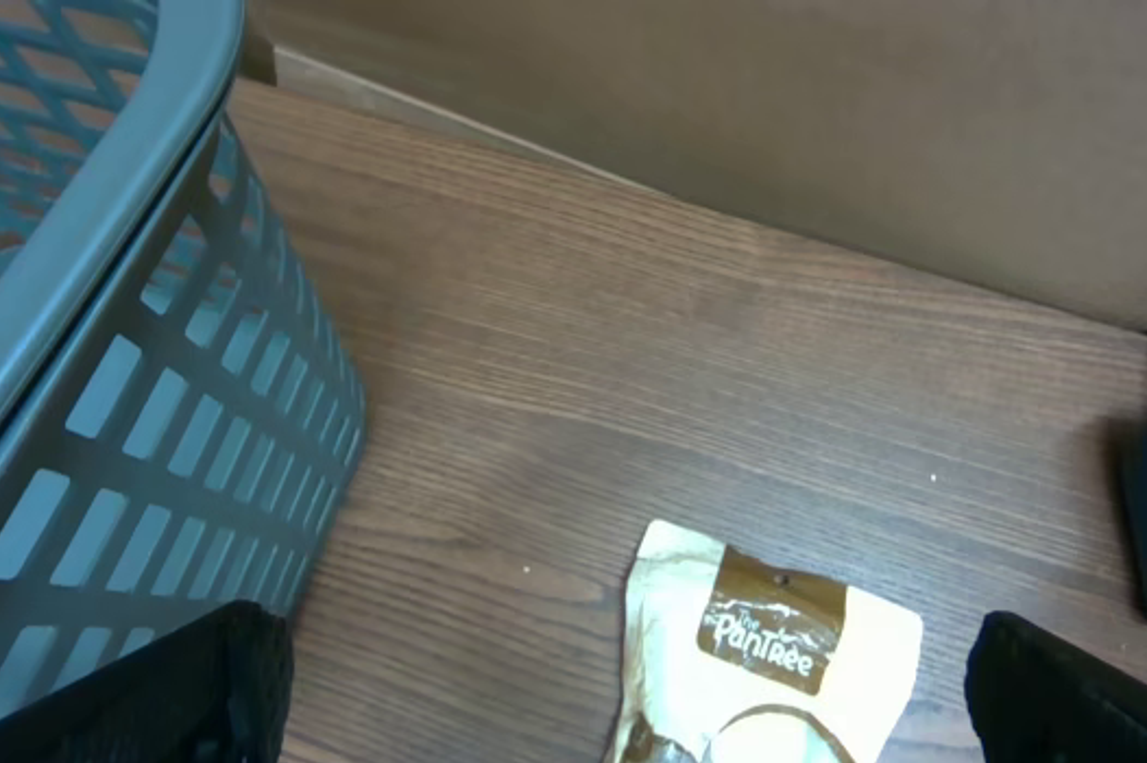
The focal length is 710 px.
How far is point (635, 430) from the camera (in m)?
0.423
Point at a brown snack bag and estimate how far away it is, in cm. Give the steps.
Position in the image: (773, 655)
Opposite edges: (624, 651), (909, 692)
Apparent size = sqrt((909 - 624)**2 + (692 - 651)**2) = 288 px
True size ~ 14.8 cm
Depth = focal length * true size / apparent size = 710 * 14.8 / 288 = 36.5 cm
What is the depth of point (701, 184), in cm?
49.3
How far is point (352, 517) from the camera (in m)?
0.402
